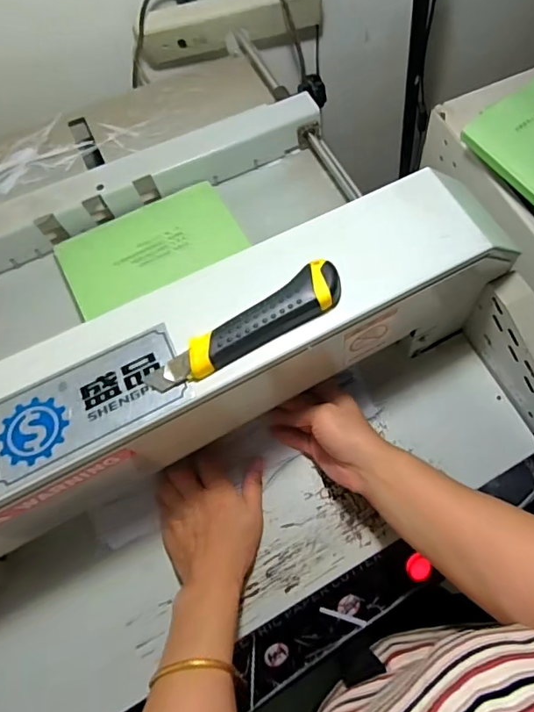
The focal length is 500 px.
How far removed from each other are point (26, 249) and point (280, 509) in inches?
17.33

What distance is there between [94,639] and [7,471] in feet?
0.864

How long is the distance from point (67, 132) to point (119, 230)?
231mm

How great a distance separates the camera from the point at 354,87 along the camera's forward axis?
1.028 metres

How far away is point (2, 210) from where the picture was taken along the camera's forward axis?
0.646 metres

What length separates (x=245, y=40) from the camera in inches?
30.48

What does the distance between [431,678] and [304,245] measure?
0.321 m

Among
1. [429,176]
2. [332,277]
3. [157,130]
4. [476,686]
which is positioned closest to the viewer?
[476,686]

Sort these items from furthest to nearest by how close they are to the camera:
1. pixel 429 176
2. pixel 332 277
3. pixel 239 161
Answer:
pixel 239 161 → pixel 429 176 → pixel 332 277

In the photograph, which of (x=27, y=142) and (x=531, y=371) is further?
(x=27, y=142)

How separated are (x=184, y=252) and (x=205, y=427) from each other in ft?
0.782

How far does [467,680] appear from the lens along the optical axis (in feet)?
0.867

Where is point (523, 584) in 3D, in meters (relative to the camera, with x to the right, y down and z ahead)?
(0.188, 0.163, 0.358)

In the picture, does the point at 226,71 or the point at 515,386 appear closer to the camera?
the point at 515,386

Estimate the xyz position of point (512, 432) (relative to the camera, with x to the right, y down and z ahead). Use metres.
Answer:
(0.273, 0.081, 0.526)

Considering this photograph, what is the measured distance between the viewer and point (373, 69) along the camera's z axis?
3.221 ft

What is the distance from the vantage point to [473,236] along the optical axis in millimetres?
404

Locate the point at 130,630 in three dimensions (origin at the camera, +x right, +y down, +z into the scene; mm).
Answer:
(-119, 249, 528)

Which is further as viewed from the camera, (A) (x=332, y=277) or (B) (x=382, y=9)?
(B) (x=382, y=9)

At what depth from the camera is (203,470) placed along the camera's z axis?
52.7 cm

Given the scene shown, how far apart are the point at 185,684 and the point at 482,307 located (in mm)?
416

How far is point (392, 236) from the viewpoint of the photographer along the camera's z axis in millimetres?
422

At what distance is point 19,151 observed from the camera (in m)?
0.764
